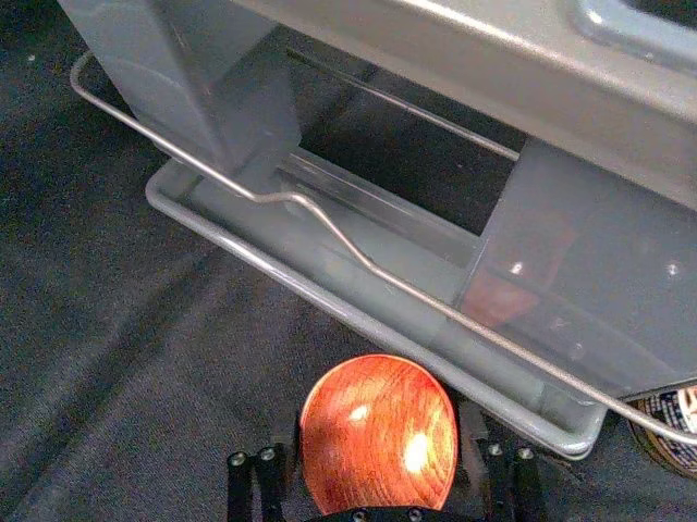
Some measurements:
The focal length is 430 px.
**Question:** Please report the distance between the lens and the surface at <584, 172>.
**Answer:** 70 millimeters

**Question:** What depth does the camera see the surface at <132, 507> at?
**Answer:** 178 millimeters

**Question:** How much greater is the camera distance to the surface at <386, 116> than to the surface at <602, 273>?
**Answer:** 177 millimeters

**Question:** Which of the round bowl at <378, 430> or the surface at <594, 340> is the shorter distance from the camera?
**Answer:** The surface at <594, 340>

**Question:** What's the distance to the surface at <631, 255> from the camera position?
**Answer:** 77 millimeters

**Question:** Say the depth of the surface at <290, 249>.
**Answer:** 218 millimeters

